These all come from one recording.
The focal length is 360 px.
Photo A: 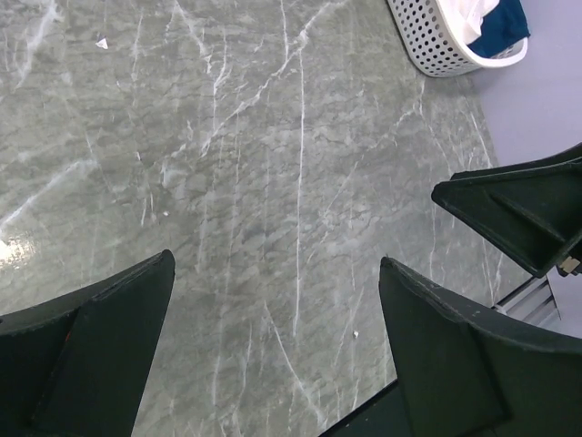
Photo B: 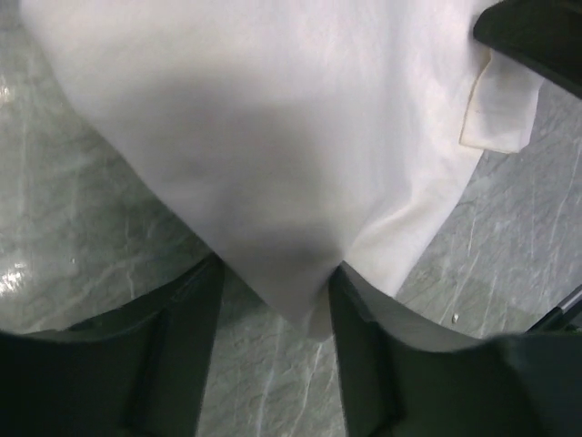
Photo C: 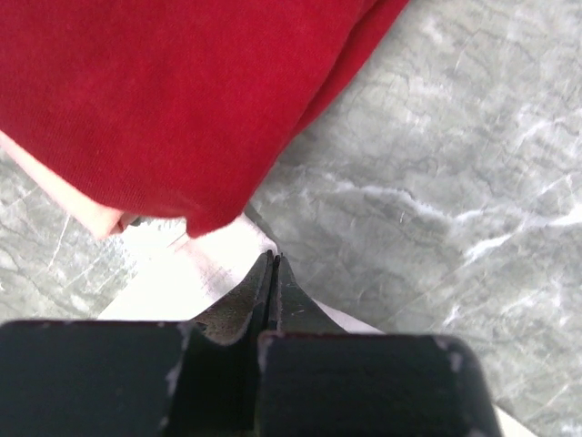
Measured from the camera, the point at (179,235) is 0.15 m away.
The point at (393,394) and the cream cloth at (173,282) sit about 0.14 m from each other.
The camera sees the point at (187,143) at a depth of 0.10 m.
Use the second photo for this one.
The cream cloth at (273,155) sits 0.13 m from the camera.
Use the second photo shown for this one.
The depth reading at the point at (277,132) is 0.12 m.
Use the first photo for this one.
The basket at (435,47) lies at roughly 0.50 m from the camera.
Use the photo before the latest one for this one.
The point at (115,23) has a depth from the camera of 0.10 m.
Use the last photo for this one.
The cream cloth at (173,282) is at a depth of 0.15 m.
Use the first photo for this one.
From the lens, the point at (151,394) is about 0.28 m away.
